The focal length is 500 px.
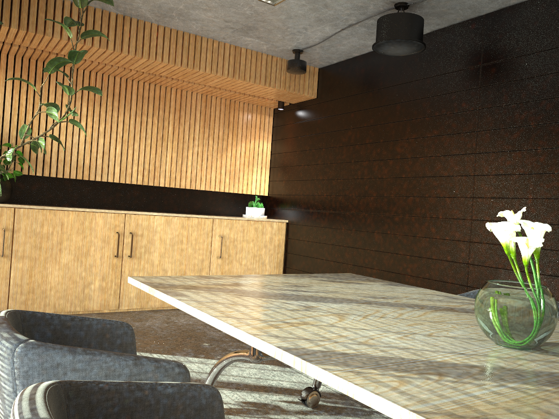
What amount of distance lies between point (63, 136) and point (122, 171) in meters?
0.87

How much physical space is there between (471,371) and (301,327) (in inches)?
26.8

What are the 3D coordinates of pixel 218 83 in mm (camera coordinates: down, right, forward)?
(-1697, -821, 6725)

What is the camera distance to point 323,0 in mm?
4934

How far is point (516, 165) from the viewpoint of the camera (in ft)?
15.1

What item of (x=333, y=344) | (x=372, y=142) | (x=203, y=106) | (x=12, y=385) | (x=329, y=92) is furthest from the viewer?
(x=203, y=106)

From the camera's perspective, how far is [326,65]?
707 centimetres

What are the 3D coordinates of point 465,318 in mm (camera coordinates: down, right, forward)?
(531, 907, 2450)

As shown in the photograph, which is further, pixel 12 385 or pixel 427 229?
pixel 427 229

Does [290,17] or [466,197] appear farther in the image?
[290,17]

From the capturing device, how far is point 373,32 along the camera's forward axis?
18.7 feet

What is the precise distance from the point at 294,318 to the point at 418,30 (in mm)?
3571

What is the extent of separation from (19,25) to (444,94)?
4.50 meters

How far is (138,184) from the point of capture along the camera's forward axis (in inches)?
282

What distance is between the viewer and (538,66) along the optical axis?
4.50m

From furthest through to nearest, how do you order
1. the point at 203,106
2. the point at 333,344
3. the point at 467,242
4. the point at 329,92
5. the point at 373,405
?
the point at 203,106 → the point at 329,92 → the point at 467,242 → the point at 333,344 → the point at 373,405

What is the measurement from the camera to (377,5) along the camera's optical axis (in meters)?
4.96

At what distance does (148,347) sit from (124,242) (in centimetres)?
183

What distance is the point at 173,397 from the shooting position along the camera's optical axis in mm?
1470

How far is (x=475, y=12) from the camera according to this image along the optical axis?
196 inches

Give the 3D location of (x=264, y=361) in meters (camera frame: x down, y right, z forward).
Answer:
(1.40, -0.14, 4.62)

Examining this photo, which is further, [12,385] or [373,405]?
[12,385]

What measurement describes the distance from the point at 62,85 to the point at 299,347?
3.01m
